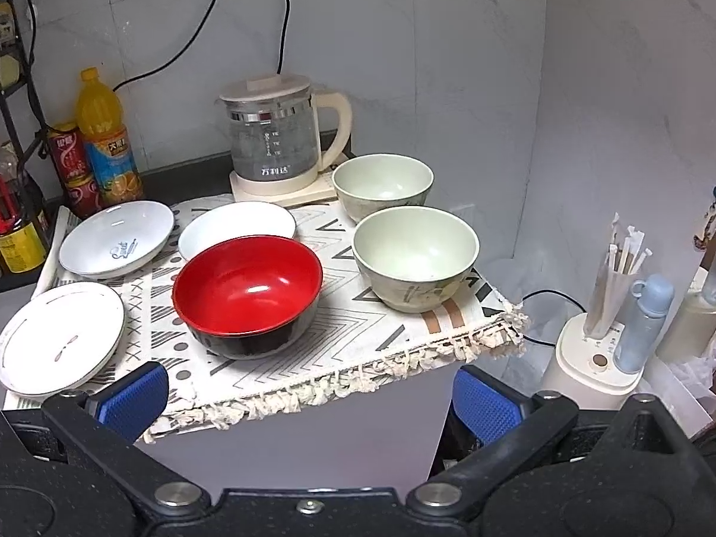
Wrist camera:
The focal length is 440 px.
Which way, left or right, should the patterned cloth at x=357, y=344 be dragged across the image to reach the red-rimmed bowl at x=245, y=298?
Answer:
Left
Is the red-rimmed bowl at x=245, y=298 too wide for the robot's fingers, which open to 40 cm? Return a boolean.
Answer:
False
